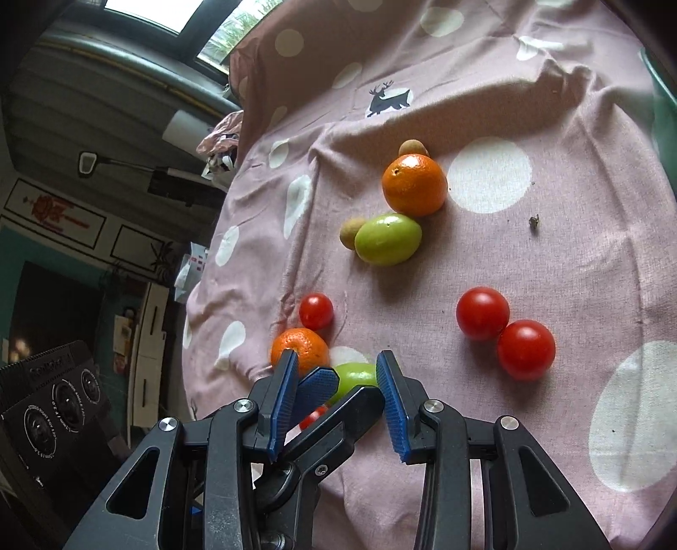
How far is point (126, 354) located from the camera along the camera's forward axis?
1.503 m

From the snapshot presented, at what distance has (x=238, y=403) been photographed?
77 millimetres

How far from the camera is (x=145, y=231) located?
177.3 centimetres

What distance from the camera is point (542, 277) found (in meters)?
0.110

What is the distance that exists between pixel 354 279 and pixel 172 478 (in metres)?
0.178

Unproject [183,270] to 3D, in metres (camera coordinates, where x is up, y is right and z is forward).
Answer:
(0.075, -0.606, 0.894)

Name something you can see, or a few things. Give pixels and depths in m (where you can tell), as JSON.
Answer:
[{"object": "small red tomato", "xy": [313, 416]}, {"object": "spotted cloth", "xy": [550, 275], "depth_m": 0.107}, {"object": "small green fruit", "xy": [360, 376], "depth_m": 0.149}]

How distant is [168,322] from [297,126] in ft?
6.291

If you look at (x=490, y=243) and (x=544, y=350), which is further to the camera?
(x=490, y=243)

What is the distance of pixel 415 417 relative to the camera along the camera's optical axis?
0.238ft

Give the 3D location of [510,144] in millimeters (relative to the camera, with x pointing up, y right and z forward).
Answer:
(107, 127, 139)

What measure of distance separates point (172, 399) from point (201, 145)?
1.818 meters

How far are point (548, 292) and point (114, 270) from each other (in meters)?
2.443

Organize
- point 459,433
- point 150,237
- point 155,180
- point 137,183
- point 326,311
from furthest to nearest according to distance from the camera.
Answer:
point 150,237
point 137,183
point 155,180
point 326,311
point 459,433

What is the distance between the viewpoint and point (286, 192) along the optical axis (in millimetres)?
286

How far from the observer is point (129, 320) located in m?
1.569

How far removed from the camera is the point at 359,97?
285 mm
